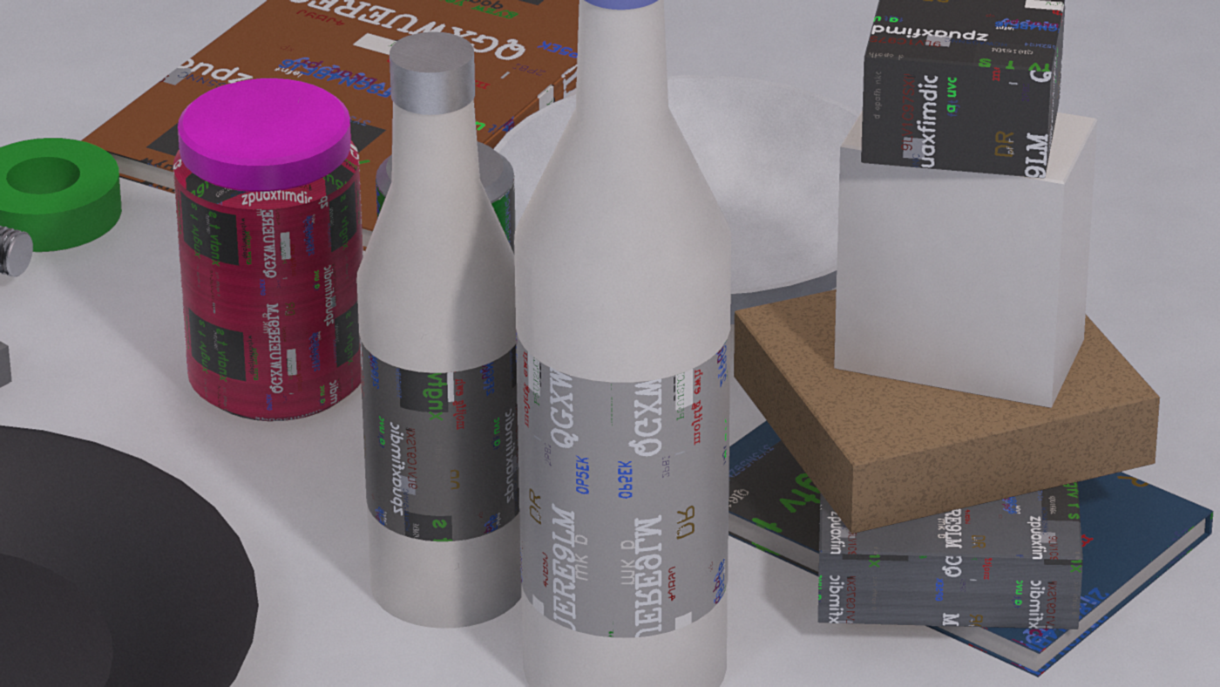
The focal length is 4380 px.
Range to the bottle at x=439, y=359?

Looking through the camera, the bottle at x=439, y=359 is about 5.2 feet away.

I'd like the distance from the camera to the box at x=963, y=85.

In camera coordinates, the box at x=963, y=85 has a depth of 5.2 feet.

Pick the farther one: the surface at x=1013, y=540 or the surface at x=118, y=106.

Of the surface at x=1013, y=540 and the surface at x=118, y=106, the more distant from the viewpoint is the surface at x=118, y=106.

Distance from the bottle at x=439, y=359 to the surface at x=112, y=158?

The surface at x=112, y=158 and the bottle at x=439, y=359 are 1.2 feet apart.

